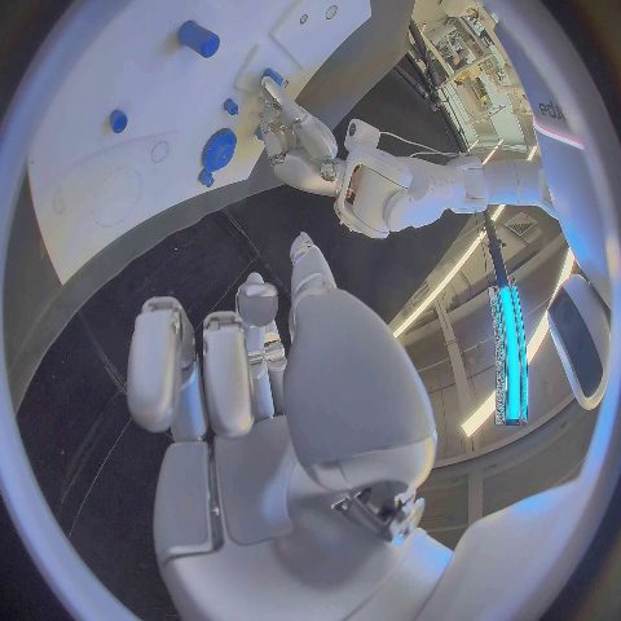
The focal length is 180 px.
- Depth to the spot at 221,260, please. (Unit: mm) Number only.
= 750
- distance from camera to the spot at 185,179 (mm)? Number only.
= 194
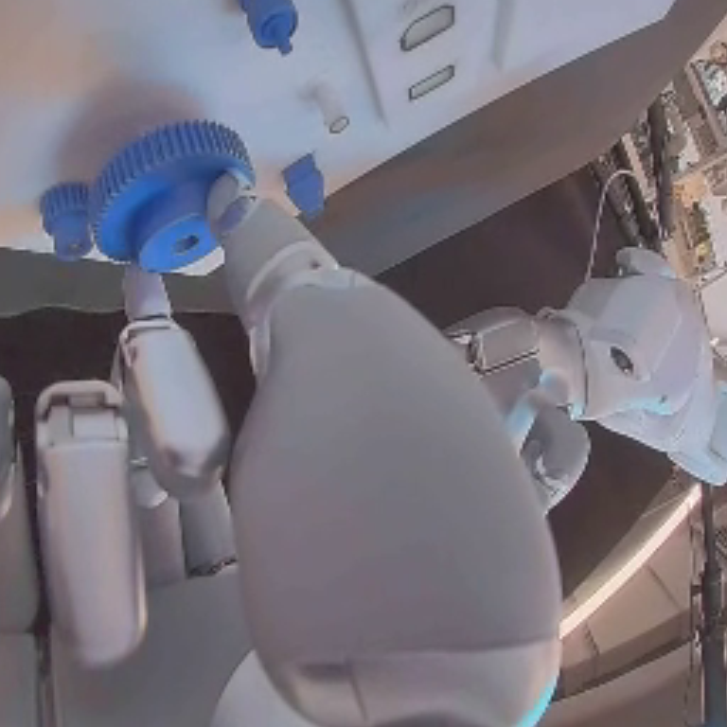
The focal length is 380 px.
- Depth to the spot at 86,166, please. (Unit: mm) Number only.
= 109
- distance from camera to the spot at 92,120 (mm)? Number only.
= 93
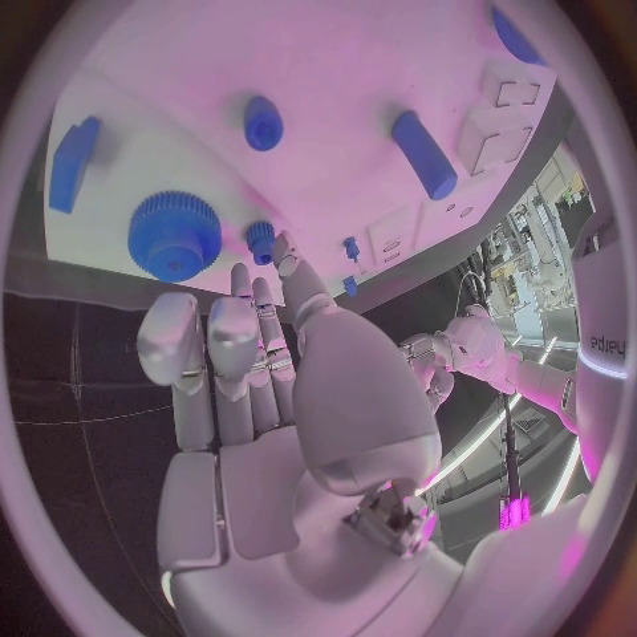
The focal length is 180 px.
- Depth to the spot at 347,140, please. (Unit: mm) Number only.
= 70
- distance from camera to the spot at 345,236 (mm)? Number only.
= 175
